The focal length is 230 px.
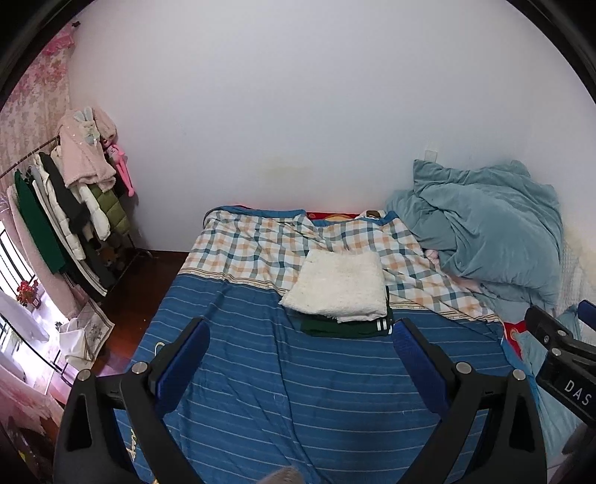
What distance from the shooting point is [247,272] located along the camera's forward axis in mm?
1214

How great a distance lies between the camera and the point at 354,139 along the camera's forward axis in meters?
1.24

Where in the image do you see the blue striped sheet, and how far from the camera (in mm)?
(298,391), 736 mm

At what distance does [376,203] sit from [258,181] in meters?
0.84

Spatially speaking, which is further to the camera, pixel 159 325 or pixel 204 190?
pixel 204 190

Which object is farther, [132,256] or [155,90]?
[132,256]

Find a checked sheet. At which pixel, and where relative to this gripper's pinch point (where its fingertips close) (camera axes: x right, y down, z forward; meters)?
(261, 246), offset (-0.243, -0.076, 1.241)

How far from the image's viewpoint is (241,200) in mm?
1575

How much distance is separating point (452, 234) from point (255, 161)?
1.27 m

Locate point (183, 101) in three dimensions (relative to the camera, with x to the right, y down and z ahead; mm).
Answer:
(-719, -925, 1016)

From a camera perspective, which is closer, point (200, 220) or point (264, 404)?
point (264, 404)

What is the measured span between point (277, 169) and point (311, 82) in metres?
0.60

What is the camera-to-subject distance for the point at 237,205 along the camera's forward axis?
1609mm

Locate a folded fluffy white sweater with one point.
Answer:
(337, 287)

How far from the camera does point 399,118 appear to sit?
109.9 centimetres

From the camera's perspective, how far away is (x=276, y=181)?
147.2 centimetres

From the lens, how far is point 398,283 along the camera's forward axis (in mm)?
1116

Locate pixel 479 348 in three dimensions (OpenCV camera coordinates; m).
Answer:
(0.885, 0.473, 0.795)

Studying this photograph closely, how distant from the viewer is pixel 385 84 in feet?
3.16

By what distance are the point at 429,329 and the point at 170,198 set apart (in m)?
1.91
